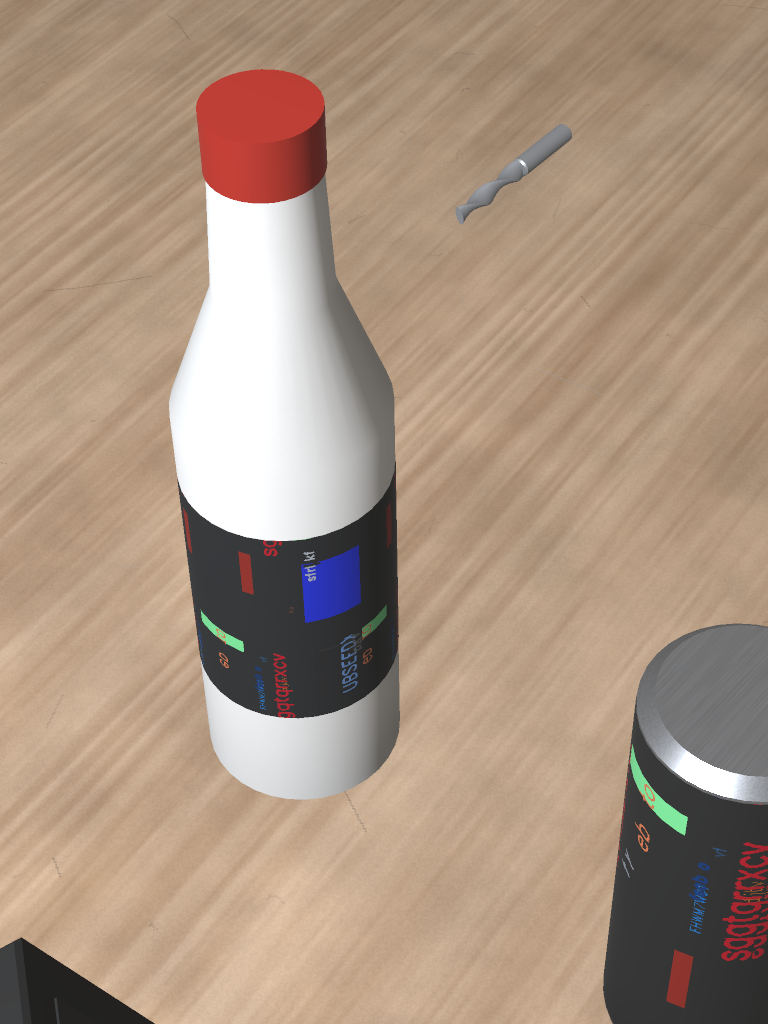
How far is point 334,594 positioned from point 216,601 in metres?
0.035

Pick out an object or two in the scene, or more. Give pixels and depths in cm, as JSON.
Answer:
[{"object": "bottle", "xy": [285, 462], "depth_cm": 51.0}]

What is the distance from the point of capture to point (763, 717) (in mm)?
461

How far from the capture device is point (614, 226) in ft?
2.640

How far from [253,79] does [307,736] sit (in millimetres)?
204

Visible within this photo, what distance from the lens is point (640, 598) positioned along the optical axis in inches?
26.20

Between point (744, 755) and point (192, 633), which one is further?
point (192, 633)

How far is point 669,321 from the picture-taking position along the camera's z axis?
30.06 inches

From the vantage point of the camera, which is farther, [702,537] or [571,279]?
[571,279]

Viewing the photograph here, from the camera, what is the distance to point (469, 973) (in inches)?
22.35

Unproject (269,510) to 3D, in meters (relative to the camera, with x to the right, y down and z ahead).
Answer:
(-0.030, 0.000, 0.520)

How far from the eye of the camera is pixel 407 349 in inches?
29.71

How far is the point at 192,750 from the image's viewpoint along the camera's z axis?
0.624 m

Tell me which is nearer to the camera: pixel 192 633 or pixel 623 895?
pixel 623 895

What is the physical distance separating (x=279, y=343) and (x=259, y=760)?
157 mm

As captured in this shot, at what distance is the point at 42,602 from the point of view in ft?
2.194

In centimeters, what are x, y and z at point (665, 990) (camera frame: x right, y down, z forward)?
(7.2, 12.3, 51.5)

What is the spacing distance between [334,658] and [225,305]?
120 millimetres
